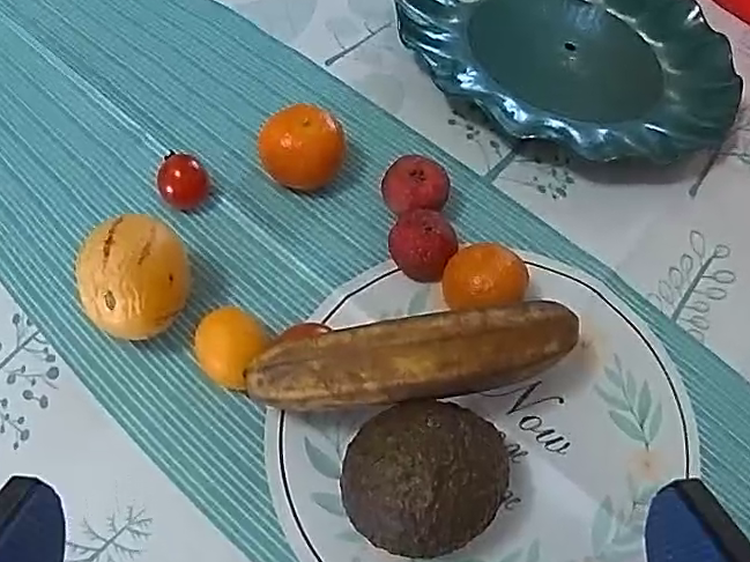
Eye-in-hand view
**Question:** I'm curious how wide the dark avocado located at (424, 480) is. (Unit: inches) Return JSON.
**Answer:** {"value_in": 2.5}

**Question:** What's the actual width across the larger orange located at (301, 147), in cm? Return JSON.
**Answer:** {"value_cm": 4.7}

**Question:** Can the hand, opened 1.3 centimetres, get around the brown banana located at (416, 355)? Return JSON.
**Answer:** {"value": false}

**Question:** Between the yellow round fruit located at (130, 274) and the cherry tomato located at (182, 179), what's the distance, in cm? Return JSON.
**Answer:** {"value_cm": 8.0}

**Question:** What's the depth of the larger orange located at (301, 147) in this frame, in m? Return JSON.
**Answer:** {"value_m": 0.352}

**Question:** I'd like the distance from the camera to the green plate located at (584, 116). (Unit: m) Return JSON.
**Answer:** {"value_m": 0.412}

